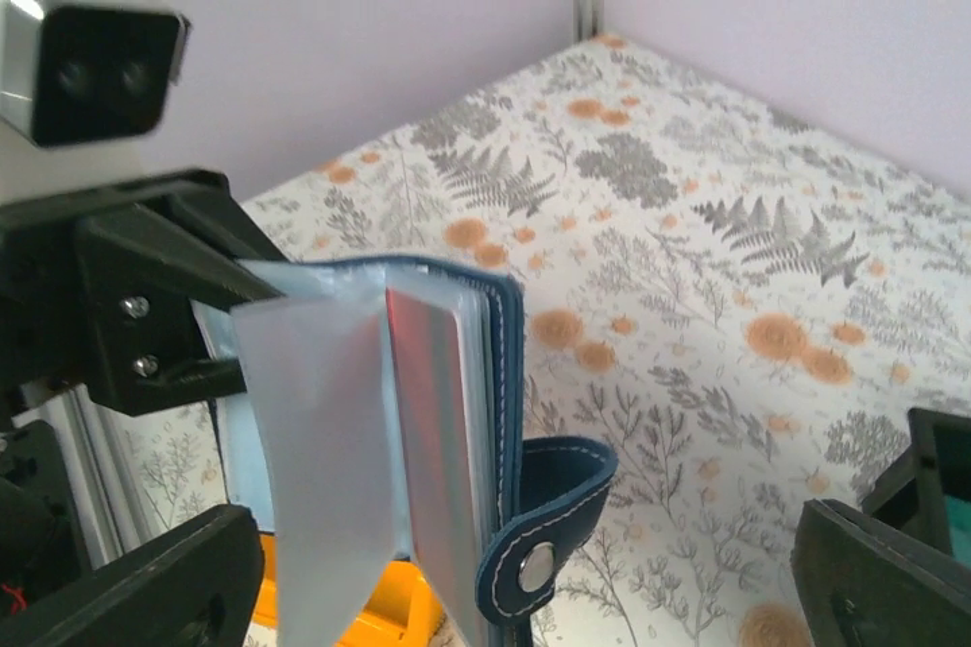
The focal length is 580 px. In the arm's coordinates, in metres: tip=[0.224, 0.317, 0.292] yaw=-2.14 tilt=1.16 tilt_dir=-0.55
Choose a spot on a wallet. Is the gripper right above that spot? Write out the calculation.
Wallet: pixel (385, 468)
Where the gripper would land: below the picture
Offset right in the picture ~ -0.050 m
Offset up in the picture ~ 0.046 m
Picture right, in the arm's axes = (cos(yaw), sin(yaw)) = (cos(-2.14), sin(-2.14)) = (-0.539, -0.842)
Picture up, in the arm's axes = (-sin(yaw), cos(yaw)) = (0.842, -0.539)
Move = offset right * picture right + offset up * picture up = -0.050 * (-0.539, -0.842) + 0.046 * (0.842, -0.539) = (0.066, 0.017) m
Goal = tip + move = (0.224, 0.317) + (0.066, 0.017) = (0.290, 0.334) m
Distance to move = sqrt(0.066**2 + 0.017**2) = 0.068 m
Lined up (within 0.02 m)? 0.068 >= 0.02, so no
